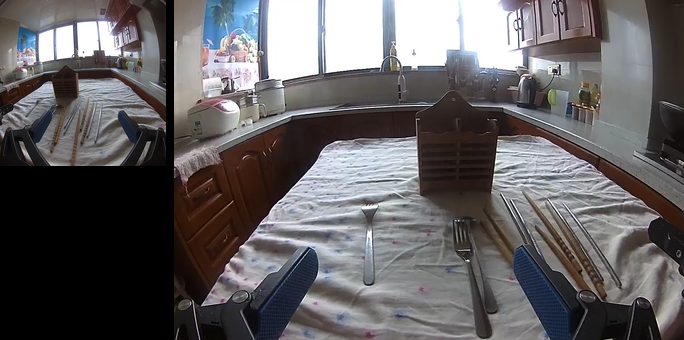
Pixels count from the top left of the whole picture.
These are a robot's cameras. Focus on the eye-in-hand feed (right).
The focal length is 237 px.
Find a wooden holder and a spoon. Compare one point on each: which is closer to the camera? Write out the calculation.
Wooden holder: at (456, 154), depth ≈ 41.5 cm
Spoon: at (481, 272), depth ≈ 25.2 cm
Depths: 25.2 < 41.5
Answer: spoon
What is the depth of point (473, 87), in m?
1.731
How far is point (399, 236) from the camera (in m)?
0.324
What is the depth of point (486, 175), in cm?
43.4
